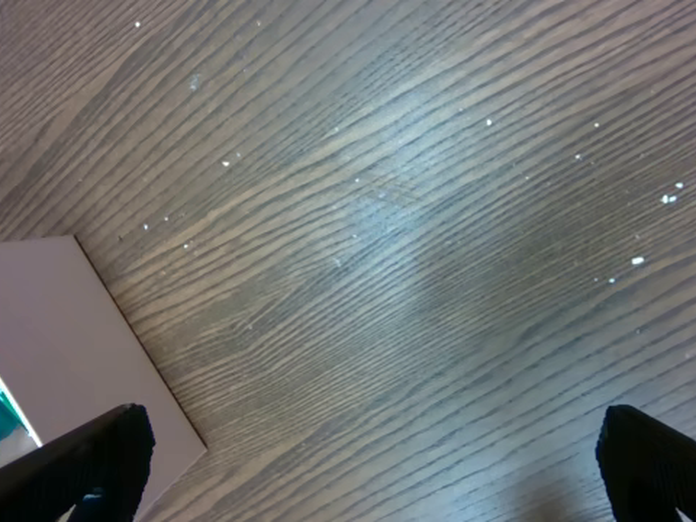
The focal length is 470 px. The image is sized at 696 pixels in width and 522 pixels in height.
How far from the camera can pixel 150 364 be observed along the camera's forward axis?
0.345m

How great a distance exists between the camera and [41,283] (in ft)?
0.993

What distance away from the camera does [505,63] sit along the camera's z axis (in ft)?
0.868

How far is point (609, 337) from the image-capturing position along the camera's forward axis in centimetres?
27.1

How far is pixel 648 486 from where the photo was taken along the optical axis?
76mm

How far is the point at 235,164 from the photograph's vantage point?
313 millimetres

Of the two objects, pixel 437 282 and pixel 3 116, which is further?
pixel 3 116

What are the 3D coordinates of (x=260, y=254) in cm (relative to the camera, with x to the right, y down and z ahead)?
(-5.8, -0.4, 31.7)

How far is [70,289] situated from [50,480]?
0.288 metres

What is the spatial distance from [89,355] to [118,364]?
0.021 meters

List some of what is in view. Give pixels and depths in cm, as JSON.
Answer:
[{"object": "box wall", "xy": [39, 334], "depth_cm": 28.2}]

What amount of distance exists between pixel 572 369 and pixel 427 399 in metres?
0.091

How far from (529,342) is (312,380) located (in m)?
0.144

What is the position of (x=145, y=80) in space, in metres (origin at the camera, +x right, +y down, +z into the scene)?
(-0.135, -0.121, 0.320)

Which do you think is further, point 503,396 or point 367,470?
point 367,470

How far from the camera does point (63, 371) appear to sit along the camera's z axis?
0.923 feet

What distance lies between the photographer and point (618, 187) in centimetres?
25.9

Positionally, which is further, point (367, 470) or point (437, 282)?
point (367, 470)
